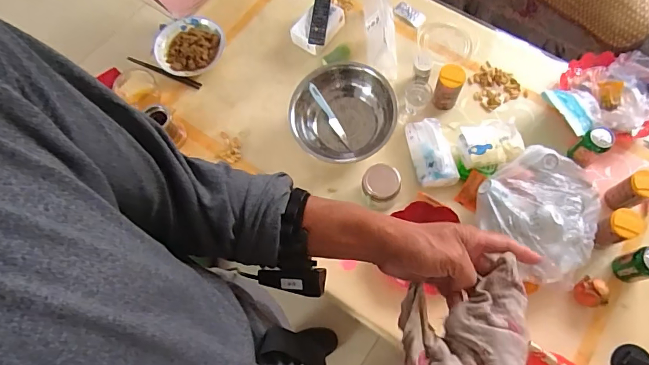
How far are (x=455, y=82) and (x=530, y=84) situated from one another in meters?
0.364

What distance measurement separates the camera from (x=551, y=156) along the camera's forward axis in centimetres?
94.3

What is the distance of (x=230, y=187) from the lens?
424 millimetres

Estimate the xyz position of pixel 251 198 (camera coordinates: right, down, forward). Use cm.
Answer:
(-7.1, 1.5, 42.3)

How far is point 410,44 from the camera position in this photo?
121.9 centimetres

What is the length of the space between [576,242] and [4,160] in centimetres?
96.0

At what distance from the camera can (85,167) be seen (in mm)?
282

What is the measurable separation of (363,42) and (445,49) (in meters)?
0.232

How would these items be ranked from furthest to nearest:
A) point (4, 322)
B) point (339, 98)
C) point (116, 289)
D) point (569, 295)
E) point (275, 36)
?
point (275, 36)
point (339, 98)
point (569, 295)
point (116, 289)
point (4, 322)

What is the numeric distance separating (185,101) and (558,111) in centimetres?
98.9

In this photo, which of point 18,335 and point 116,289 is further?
point 116,289

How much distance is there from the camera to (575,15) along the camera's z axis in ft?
4.425

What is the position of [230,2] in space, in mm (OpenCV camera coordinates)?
(-304, -590, 1418)

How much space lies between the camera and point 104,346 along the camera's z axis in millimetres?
231

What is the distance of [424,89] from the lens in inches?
43.61

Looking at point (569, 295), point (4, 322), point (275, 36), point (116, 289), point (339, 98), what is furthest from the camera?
point (275, 36)

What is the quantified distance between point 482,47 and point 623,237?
0.668 m

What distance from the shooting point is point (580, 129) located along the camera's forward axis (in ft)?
3.349

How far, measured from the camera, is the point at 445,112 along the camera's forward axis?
44.54 inches

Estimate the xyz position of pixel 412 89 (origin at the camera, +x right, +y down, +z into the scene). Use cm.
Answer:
(23.4, -24.5, 111.0)

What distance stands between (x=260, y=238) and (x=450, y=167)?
692mm

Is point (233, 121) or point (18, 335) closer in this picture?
point (18, 335)

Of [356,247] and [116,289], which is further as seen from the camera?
[356,247]
